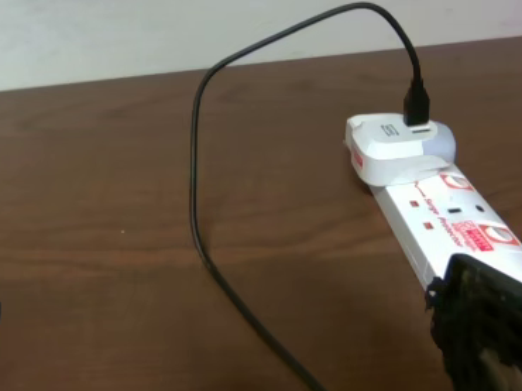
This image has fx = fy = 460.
**Trimming a strip off just one side edge, which side, right or left, would you crop to cut out the socket located at <460, 216> but keep the charger located at <193, 167>?**
right

**Keeping the charger located at <193, 167> visible while masking the socket located at <460, 216>, from which side of the image should a card slide in: left or right?**
right

